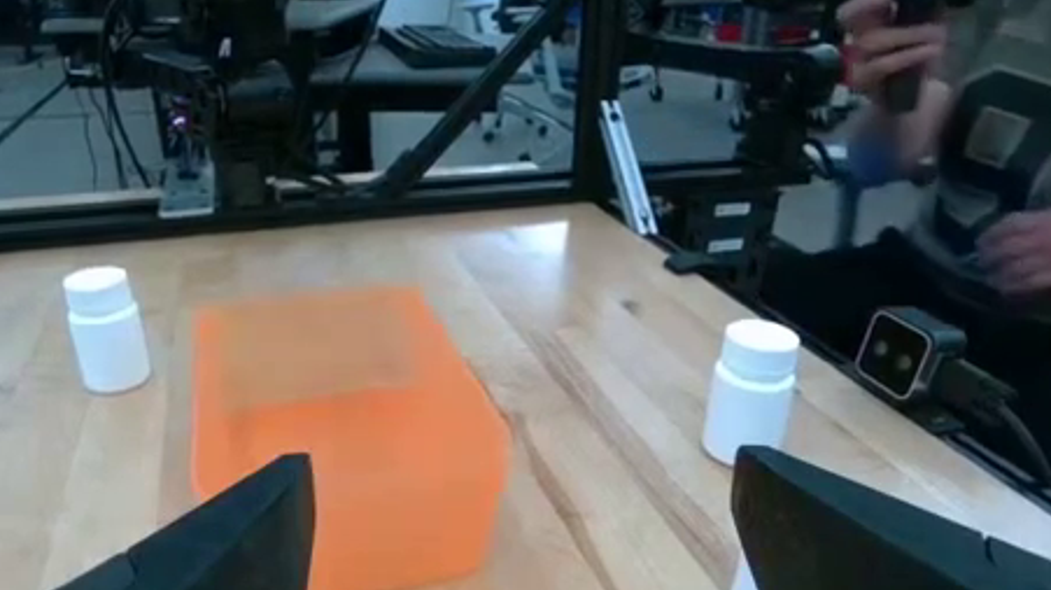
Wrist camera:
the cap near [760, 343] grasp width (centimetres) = 4
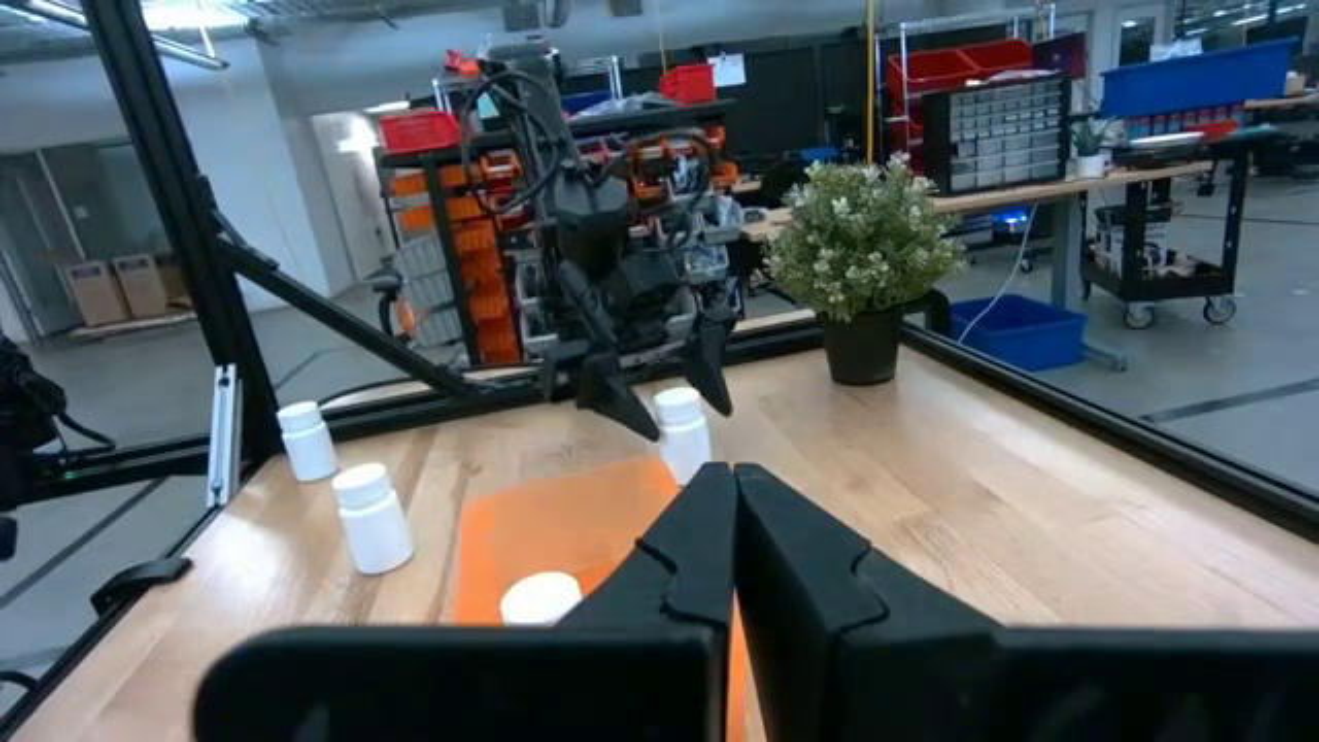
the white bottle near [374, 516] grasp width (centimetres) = 4
